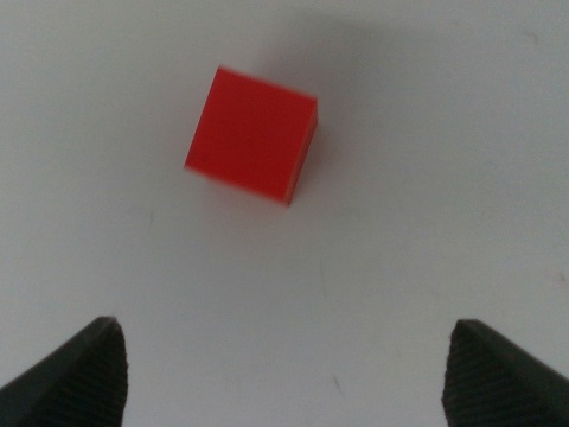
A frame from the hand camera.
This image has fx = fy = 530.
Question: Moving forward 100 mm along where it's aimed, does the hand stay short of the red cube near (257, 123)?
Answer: Yep.

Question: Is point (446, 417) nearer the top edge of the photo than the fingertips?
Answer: Nope.

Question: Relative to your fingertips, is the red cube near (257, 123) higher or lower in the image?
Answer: Higher.

